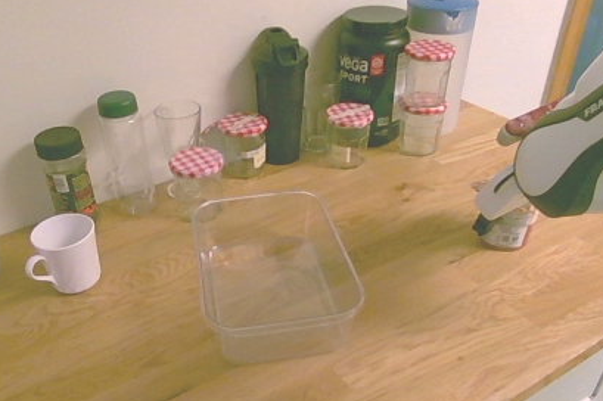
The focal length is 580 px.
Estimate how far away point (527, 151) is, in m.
0.556
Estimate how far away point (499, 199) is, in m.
0.692
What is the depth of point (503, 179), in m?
0.665
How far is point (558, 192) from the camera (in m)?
0.530
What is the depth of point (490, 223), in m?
0.787
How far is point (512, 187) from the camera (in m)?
0.673
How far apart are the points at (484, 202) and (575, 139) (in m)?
0.211
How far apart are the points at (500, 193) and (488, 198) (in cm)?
1.9
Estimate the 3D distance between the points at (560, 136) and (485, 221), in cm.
28.7
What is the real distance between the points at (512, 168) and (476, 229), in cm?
16.7
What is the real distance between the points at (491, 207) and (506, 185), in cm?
4.0
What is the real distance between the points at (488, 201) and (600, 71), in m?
0.184
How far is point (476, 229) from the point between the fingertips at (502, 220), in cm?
4.9
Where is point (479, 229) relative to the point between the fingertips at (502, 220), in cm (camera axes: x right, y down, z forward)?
-4.2, 1.4, -2.6
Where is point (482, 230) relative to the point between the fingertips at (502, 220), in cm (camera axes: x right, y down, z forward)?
-4.0, 1.6, -3.1
